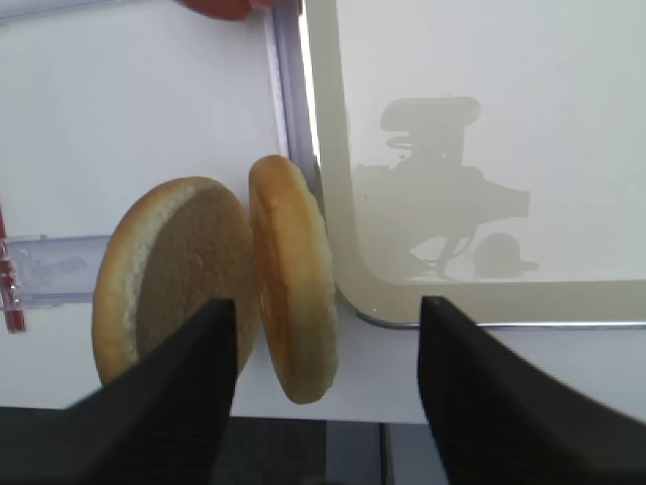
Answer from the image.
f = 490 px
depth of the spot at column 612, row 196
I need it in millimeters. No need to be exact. Approximately 201 mm.
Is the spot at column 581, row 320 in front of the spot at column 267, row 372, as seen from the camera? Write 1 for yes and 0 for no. 1
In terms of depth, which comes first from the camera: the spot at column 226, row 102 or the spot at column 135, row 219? The spot at column 135, row 219.
